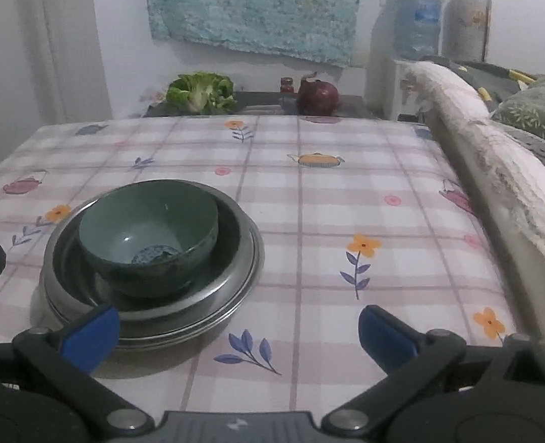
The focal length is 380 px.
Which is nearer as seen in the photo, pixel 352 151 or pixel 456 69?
pixel 352 151

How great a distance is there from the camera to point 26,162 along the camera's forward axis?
1.835 ft

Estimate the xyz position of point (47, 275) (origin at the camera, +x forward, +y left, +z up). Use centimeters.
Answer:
(25.0, 17.1, -4.2)

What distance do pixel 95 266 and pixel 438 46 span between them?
6.838ft

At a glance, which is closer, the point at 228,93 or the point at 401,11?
the point at 228,93

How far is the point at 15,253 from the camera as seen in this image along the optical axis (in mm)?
354

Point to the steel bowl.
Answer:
[232,286]

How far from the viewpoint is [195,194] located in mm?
321

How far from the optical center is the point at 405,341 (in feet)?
0.33

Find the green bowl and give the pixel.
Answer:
[149, 241]

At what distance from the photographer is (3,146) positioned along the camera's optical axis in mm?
1337

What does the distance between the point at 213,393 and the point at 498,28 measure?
231.4cm

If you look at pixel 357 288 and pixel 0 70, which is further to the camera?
pixel 0 70

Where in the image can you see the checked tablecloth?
(333, 226)

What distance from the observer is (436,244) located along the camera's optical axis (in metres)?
0.37

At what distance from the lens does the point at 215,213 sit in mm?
292

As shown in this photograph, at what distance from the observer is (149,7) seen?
1.97 meters

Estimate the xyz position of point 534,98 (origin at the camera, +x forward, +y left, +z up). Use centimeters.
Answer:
(53.2, -47.9, 21.9)

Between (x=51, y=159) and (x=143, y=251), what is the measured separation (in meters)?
0.38

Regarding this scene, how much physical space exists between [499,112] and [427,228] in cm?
30.2
